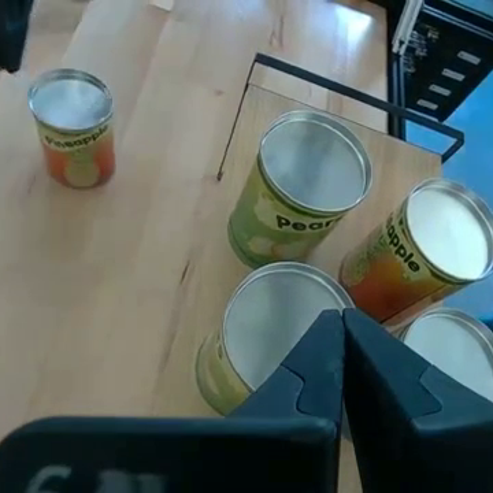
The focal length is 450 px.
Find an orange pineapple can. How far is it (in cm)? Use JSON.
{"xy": [69, 96], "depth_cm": 38.3}
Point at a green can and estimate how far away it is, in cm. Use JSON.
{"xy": [310, 178], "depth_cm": 25.0}
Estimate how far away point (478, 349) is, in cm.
24.0
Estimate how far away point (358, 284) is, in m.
0.314
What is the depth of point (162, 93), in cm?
54.0
